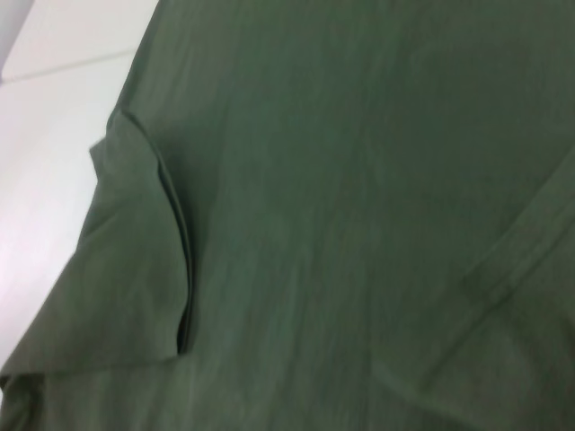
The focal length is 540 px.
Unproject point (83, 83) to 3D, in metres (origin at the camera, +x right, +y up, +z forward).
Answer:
(-0.213, 0.135, 0.559)

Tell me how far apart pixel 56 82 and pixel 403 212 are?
1.551ft

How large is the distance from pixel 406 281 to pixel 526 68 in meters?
0.121

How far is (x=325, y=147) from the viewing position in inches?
12.92

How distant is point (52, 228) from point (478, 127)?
368mm

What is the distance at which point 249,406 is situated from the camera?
0.929 ft

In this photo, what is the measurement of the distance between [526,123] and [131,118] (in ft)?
1.060

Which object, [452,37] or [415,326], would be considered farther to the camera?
[452,37]

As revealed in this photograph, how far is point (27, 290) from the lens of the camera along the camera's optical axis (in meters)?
0.459

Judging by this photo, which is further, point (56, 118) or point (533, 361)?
point (56, 118)

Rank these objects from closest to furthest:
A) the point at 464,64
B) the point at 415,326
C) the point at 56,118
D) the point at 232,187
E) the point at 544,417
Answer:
the point at 544,417
the point at 415,326
the point at 464,64
the point at 232,187
the point at 56,118

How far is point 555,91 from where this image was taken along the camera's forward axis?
257mm

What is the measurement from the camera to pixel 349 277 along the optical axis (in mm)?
280

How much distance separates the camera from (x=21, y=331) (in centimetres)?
44.0

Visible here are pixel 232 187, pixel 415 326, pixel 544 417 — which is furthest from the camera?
pixel 232 187

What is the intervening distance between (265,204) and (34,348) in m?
0.204

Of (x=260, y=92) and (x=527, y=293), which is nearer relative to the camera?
(x=527, y=293)

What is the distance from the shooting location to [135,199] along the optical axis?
0.413 metres

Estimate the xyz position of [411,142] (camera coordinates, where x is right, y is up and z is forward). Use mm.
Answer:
(63, 40, 293)

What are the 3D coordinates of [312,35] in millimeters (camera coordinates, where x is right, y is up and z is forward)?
(13, 126, 379)

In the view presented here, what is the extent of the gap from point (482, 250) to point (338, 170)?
0.100m

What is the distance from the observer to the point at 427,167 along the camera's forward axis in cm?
28.1

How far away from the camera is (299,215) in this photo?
318 mm
